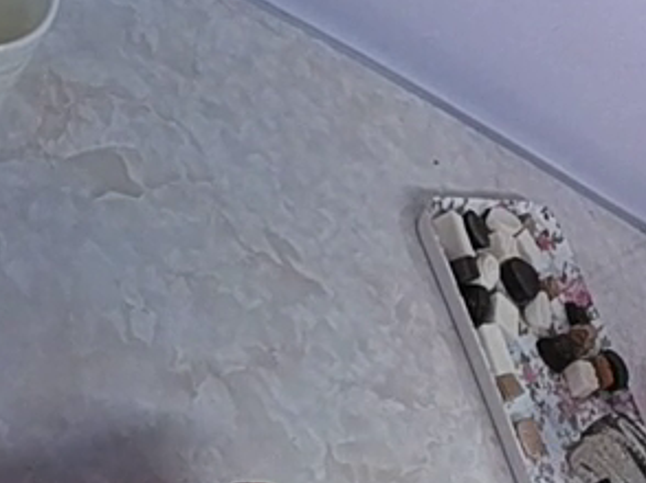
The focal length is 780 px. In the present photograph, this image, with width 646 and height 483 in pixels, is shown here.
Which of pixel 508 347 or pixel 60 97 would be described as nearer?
pixel 60 97

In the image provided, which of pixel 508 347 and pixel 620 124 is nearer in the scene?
pixel 508 347

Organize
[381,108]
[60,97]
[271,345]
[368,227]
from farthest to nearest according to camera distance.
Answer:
[381,108] → [368,227] → [271,345] → [60,97]

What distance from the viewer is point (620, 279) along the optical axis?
78.8 cm

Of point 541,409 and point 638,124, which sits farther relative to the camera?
point 638,124

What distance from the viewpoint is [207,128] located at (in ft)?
1.428

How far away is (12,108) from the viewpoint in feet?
1.125

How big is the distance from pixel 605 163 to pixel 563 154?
65mm

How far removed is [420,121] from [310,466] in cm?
33.7

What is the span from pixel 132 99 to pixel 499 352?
28.9 centimetres

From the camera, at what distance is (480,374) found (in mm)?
504

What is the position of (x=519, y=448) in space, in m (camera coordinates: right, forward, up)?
(0.129, 0.486, -0.136)

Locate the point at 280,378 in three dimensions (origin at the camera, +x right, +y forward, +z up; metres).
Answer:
(-0.021, 0.385, -0.069)

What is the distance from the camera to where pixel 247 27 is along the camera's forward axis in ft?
1.682

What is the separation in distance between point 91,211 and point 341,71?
0.280 meters

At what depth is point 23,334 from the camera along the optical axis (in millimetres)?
295

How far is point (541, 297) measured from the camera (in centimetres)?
59.3

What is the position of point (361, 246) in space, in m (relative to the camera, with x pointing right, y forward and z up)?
(0.024, 0.485, -0.004)

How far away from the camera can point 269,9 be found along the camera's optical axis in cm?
54.9

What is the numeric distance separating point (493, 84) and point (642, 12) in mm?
155

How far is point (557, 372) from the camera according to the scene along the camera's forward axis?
0.580 metres

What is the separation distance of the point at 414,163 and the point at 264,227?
0.189m

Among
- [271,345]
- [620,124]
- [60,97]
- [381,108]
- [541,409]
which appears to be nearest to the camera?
[60,97]
